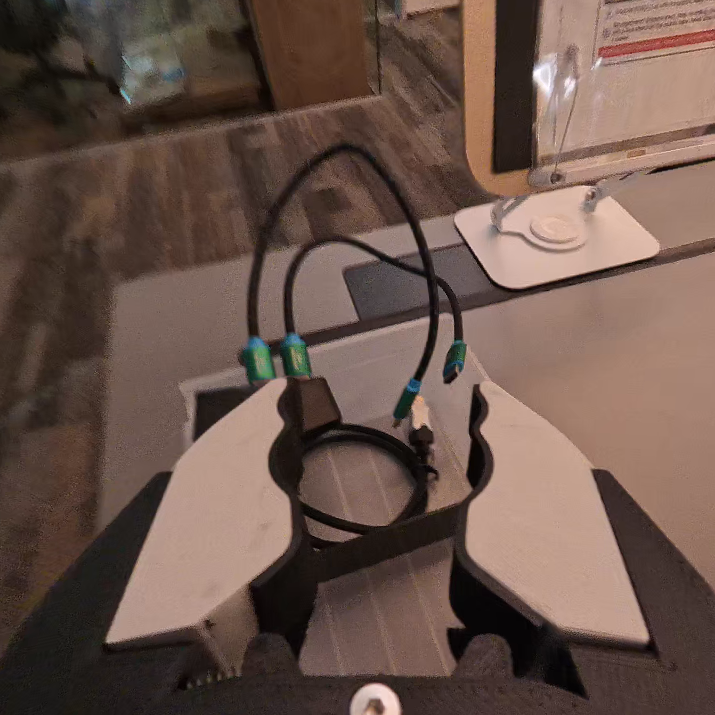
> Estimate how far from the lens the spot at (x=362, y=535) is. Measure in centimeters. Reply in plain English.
Looks like 28.7 cm.
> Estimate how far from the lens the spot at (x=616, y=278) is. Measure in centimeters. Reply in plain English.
Looks like 50.9 cm.
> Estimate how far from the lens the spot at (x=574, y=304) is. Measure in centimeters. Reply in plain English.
Looks like 48.7 cm.
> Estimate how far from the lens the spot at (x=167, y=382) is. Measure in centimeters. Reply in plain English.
Looks like 46.0 cm.
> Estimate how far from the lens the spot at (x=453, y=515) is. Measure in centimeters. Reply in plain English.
Looks like 28.6 cm.
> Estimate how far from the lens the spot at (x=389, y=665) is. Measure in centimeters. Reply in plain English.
Looks like 27.2 cm.
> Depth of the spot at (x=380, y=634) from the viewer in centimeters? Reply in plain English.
28.5 cm.
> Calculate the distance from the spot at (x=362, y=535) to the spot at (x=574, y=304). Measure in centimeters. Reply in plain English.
Roughly 36.7 cm.
